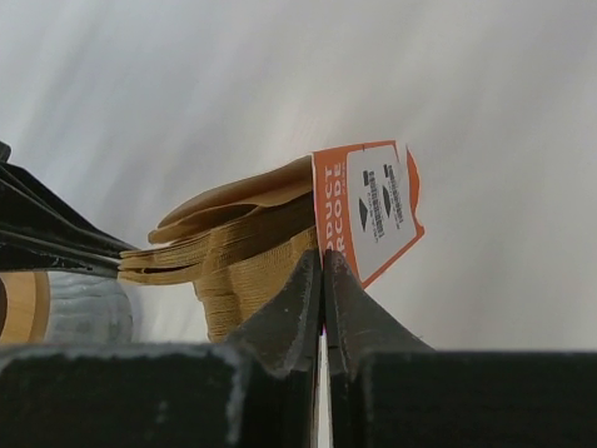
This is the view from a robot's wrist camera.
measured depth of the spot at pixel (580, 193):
31 cm
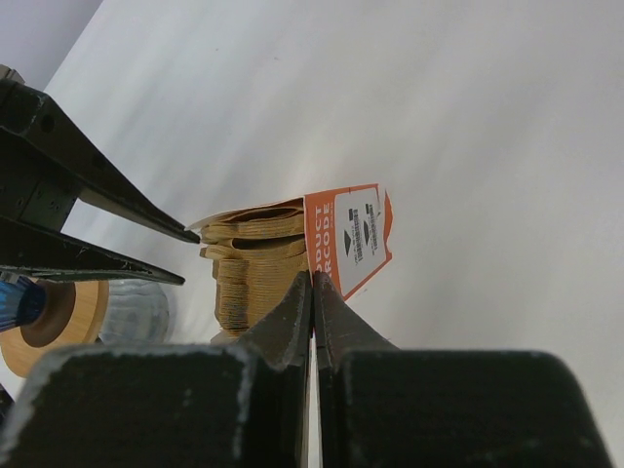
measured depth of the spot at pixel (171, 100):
54 cm
